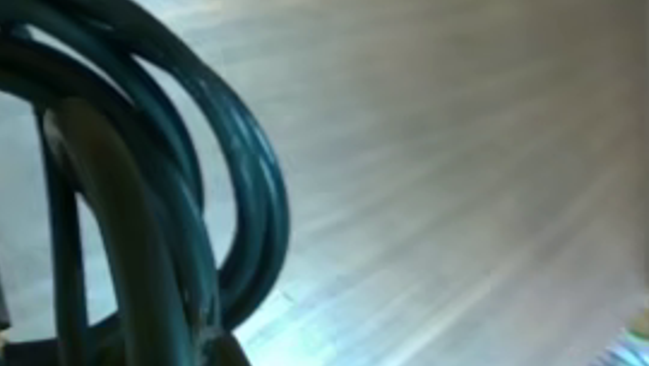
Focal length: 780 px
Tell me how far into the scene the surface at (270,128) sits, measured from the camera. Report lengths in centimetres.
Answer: about 38.5 centimetres
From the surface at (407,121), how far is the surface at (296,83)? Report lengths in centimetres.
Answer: about 11.0 centimetres
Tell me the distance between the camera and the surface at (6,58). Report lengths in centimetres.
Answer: about 12.8 centimetres
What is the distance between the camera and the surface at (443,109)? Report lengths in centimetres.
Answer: about 51.9 centimetres
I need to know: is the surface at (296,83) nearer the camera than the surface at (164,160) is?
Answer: no
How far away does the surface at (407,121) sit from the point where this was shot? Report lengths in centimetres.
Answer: about 48.6 centimetres
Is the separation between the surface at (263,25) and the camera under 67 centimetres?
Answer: yes
